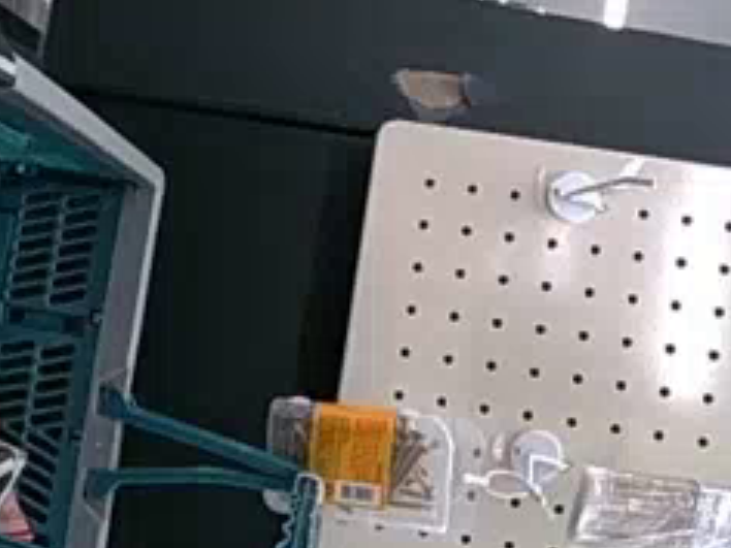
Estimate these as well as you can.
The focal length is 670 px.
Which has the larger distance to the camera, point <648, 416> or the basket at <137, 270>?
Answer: Point <648, 416>.
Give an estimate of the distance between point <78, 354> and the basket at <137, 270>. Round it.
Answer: 6 cm.
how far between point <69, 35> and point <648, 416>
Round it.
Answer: 51 cm.
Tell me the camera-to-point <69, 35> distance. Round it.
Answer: 50 cm.
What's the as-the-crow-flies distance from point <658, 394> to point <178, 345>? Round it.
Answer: 34 cm.
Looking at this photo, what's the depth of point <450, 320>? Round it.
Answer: 46 cm.
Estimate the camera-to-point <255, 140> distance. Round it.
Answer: 51 cm.
